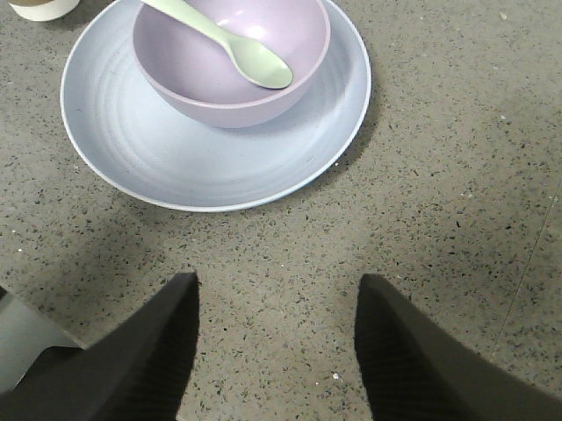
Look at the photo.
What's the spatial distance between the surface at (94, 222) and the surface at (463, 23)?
0.334 m
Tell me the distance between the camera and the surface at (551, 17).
0.376 m
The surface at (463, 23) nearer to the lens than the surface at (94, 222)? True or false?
False
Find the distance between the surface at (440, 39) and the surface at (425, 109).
0.074 m
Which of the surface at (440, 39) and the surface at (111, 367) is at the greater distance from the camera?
The surface at (440, 39)
